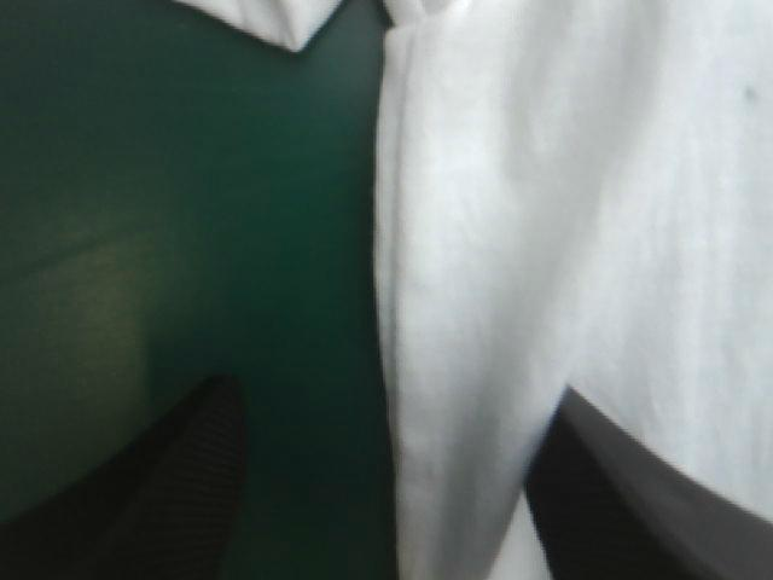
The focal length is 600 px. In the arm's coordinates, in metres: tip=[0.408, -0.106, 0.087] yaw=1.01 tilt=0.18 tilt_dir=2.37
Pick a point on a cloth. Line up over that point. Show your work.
Cloth: at (575, 174)
Where the gripper would land: (390, 416)
Error right in the picture ~ 0.037 m
Error up in the picture ~ 0.047 m
Picture right, in the arm's axes = (cos(yaw), sin(yaw)) = (cos(1.01), sin(1.01)) = (0.532, 0.847)
Picture up, in the arm's axes = (-sin(yaw), cos(yaw)) = (-0.847, 0.532)
Move = error right * picture right + error up * picture up = 0.037 * (0.532, 0.847) + 0.047 * (-0.847, 0.532) = (-0.020, 0.056) m
New position = tip + move = (0.408, -0.106) + (-0.020, 0.056) = (0.388, -0.050) m
Distance to move = sqrt((-0.020)**2 + 0.056**2) = 0.059 m
Lined up already (within 0.02 m)? 0.059 >= 0.02, so no
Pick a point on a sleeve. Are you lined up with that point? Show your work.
Sleeve: at (285, 23)
Where the gripper would land: (390, 416)
Error right in the picture ~ -0.017 m
Error up in the picture ~ 0.076 m
Picture right, in the arm's axes = (cos(yaw), sin(yaw)) = (cos(1.01), sin(1.01)) = (0.532, 0.847)
Picture up, in the arm's axes = (-sin(yaw), cos(yaw)) = (-0.847, 0.532)
Move = error right * picture right + error up * picture up = -0.017 * (0.532, 0.847) + 0.076 * (-0.847, 0.532) = (-0.073, 0.026) m
New position = tip + move = (0.408, -0.106) + (-0.073, 0.026) = (0.335, -0.080) m
Distance to move = sqrt((-0.073)**2 + 0.026**2) = 0.077 m
Lined up (within 0.02 m)? 0.077 >= 0.02, so no
